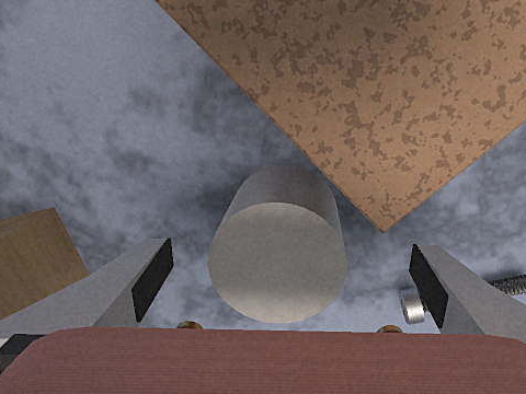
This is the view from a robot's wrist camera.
Relative to the hand, does the point at <380, 312> fall on the left or right? Use a full sentence. Answer: Relative to my fingers, the point at <380, 312> is on my right.
how far forward along the gripper's axis is the block at <3, 279> relative to the finger tips
Use a full sentence. Answer: To be level with the block at <3, 279>, the gripper must still advance 5 millimeters.
The bolt at <418, 305> relative to the end effector axis, up/down, as seen from the wrist camera? Use a full sentence. Answer: In the gripper frame, the vertical correction needed to align with the bolt at <418, 305> is 38 millimeters down.
Estimate the sideways and vertical offset of the cylinder at <279, 246> from the gripper's line of sight. Use a full sentence. Answer: Pointing the fingers straight at the cylinder at <279, 246> calls for a shift of 4 millimeters left and 4 millimeters up.
In the gripper frame, what is the left/right and up/down move toward the block at <3, 279>? Use a full sentence. Answer: The sideways and vertical offset from the gripper's axis to the block at <3, 279> is 100 millimeters left and 12 millimeters down.
